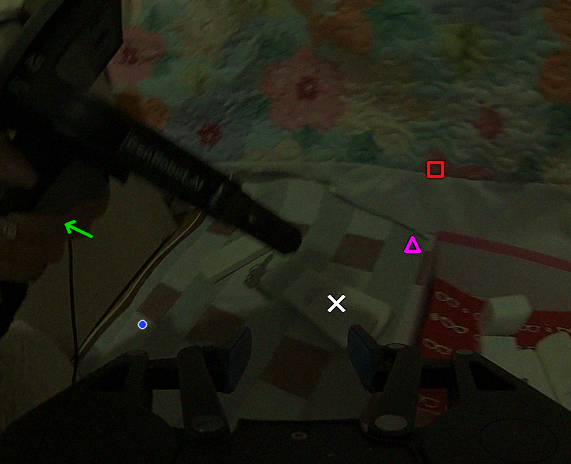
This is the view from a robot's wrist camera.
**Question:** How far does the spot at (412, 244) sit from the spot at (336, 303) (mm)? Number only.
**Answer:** 177

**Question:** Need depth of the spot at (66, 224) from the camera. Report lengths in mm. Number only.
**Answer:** 137

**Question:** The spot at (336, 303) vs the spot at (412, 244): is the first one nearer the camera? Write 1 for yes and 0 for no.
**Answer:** 1

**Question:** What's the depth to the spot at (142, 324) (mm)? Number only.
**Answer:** 456

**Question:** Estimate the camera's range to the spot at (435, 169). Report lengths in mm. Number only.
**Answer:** 402

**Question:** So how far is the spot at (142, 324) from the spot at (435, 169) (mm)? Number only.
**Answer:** 511

